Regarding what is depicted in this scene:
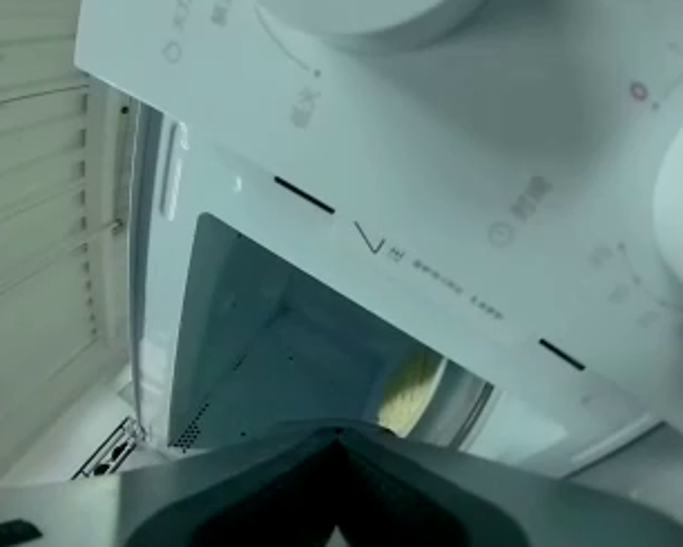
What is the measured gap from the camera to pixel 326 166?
6.1 centimetres

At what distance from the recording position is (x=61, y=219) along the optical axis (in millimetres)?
1941

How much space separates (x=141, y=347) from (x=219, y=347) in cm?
14.8

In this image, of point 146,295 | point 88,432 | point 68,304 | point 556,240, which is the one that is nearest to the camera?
point 556,240

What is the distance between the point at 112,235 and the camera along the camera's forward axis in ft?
7.635

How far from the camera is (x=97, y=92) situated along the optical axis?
158.1cm

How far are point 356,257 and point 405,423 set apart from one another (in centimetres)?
20.2

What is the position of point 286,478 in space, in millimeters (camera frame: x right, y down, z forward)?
(-14, 52, 77)

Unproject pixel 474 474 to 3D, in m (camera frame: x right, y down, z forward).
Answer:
(0.033, 0.050, 0.075)

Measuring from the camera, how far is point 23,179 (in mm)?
1492

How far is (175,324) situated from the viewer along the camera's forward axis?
0.526 ft

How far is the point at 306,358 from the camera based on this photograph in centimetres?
44.2

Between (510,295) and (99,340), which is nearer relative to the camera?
(510,295)

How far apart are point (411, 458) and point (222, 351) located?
0.290 m

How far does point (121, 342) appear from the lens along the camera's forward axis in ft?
10.801

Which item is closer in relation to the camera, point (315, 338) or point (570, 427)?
point (570, 427)

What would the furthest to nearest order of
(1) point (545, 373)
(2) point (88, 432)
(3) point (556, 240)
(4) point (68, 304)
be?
(2) point (88, 432), (4) point (68, 304), (1) point (545, 373), (3) point (556, 240)

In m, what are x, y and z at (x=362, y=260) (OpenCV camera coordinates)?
(0.007, -0.004, 0.107)

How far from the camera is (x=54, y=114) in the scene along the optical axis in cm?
147.0

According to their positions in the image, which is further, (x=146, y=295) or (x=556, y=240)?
(x=146, y=295)

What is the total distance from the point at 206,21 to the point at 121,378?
14.875 feet

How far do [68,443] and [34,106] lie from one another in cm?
337.1

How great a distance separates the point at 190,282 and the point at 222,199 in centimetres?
5.1
